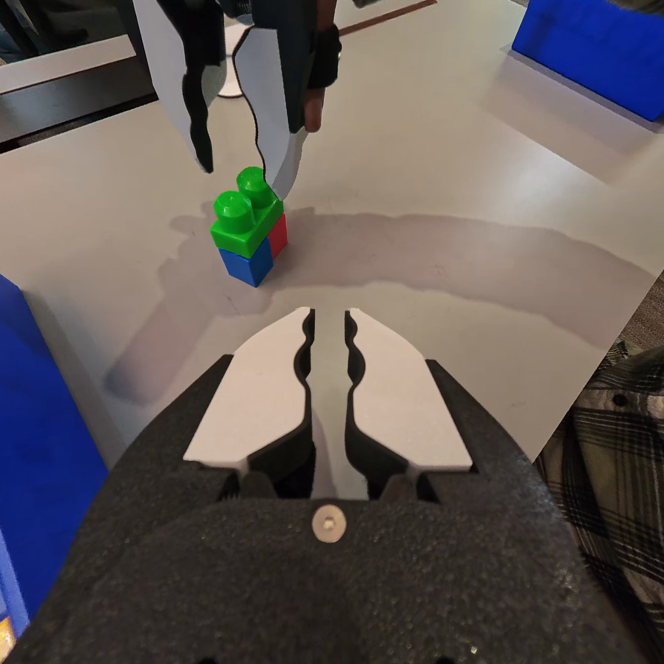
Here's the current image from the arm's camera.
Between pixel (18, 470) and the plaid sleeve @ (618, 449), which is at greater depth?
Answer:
The plaid sleeve @ (618, 449).
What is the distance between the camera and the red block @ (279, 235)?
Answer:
0.262 m.
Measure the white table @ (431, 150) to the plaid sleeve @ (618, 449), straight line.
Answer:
0.392 m.
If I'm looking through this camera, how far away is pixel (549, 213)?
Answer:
0.333 m.
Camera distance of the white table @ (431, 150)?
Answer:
0.365 m.
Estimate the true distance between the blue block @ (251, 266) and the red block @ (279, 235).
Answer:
0.048 m.
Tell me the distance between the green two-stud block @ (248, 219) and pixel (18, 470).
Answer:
0.183 m.
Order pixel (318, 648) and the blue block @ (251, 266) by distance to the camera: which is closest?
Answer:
Pixel (318, 648).
